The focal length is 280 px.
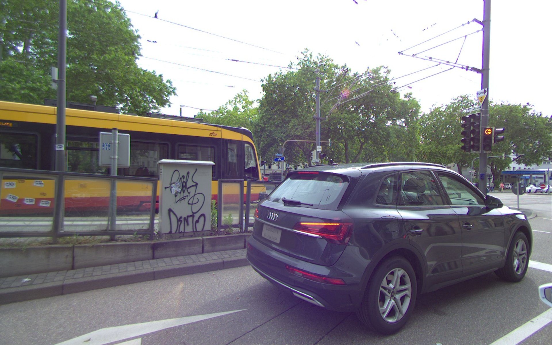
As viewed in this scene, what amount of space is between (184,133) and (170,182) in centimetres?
619

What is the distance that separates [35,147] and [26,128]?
0.55 metres

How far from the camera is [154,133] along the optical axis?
9820 mm

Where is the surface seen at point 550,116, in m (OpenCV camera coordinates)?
(60.15, -12.24, 62.47)

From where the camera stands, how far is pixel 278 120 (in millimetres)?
46761

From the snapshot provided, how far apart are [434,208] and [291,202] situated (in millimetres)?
1639

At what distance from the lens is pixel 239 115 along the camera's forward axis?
176 ft

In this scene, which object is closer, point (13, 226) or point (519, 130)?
point (13, 226)

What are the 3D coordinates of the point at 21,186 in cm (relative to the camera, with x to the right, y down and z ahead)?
(-726, 32, 802)

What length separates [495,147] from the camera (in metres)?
60.4

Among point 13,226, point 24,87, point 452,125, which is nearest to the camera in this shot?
point 13,226

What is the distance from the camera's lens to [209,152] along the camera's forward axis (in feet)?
41.3

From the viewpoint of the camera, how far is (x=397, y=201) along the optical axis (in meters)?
2.96

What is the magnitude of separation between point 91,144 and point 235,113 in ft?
168

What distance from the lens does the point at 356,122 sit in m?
35.6

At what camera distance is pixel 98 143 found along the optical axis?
422 cm

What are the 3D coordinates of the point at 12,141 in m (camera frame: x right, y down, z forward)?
(-8.74, -1.04, 9.31)

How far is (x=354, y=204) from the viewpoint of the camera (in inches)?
105

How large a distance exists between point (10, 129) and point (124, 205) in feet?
11.6

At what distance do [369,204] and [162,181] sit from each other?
3244 mm

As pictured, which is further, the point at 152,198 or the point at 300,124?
the point at 300,124

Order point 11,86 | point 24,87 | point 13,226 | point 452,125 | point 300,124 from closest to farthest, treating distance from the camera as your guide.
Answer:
point 13,226
point 11,86
point 24,87
point 300,124
point 452,125

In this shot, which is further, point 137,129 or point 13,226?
point 137,129
